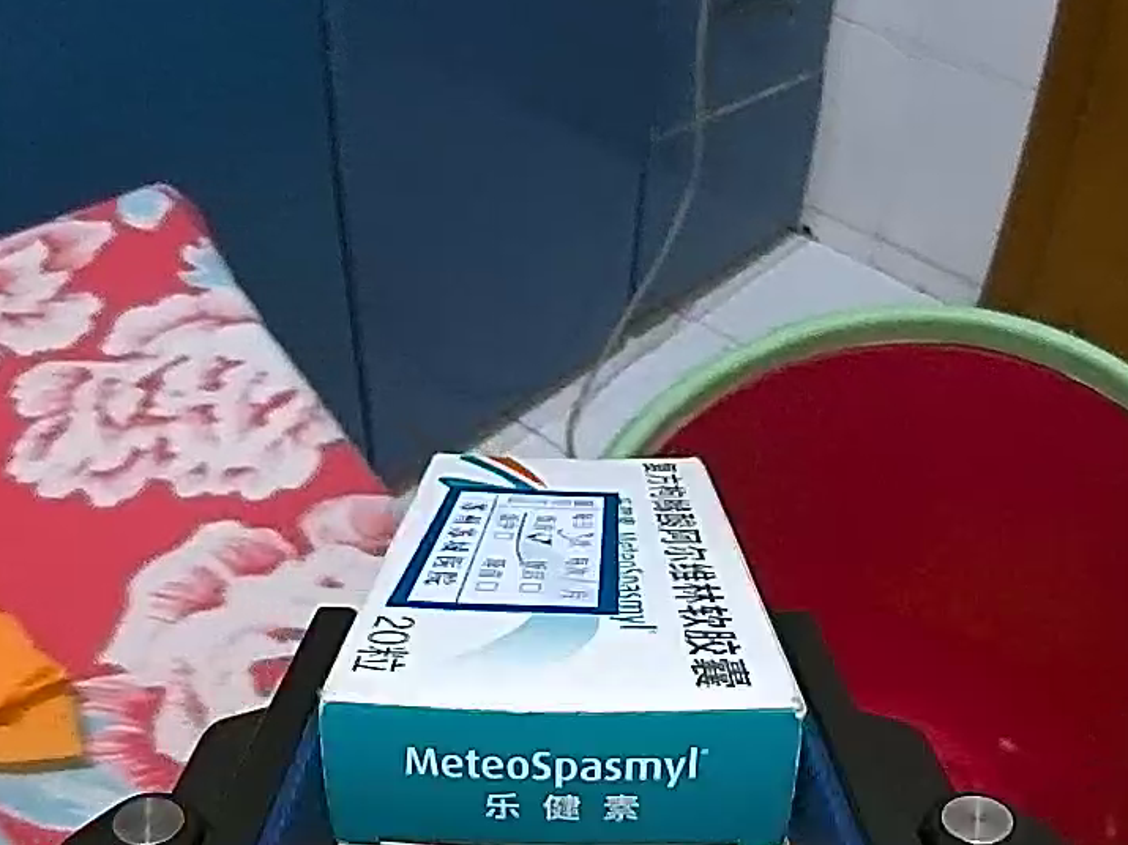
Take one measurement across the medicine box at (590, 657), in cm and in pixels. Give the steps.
Actual size ≈ 4.7 cm
Opposite edges: (338, 657), (784, 657)
Size in pixels = 784 − 338 = 446 px
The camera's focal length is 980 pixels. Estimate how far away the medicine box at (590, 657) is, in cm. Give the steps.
Depth = focal length × actual size ÷ size in pixels = 980 × 4.7 ÷ 446 = 10.3 cm
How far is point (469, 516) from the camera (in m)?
0.14
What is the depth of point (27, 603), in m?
0.22
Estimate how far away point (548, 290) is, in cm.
99.6
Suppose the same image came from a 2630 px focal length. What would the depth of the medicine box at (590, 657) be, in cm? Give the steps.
Depth = focal length × actual size ÷ size in pixels = 2630 × 4.7 ÷ 446 = 27.7 cm
